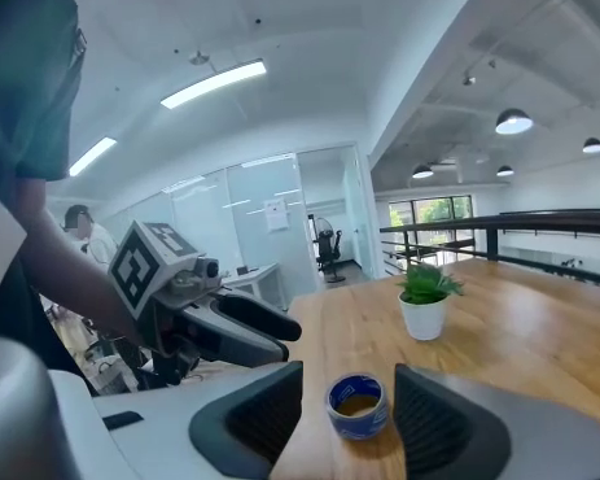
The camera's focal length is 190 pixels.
Query: What is the distance between the camera and the tape roll near x=358, y=406? Reply in plain English.
Result: The depth is 0.22 m.
Query: Could you check which is nearer to the camera, the surface at x=346, y=138 or the surface at x=373, y=175? Reply in plain English.
Result: The surface at x=346, y=138 is nearer.
Query: The surface at x=309, y=289 is less than 2 m from camera, true? Yes or no?
Result: No
Query: Depth check: is the surface at x=311, y=449 in front of the surface at x=310, y=239 from the camera's point of view? Yes or no?
Result: Yes
Query: depth from camera for the surface at x=484, y=195
Reply in plain English.
Result: Its depth is about 4.82 m.
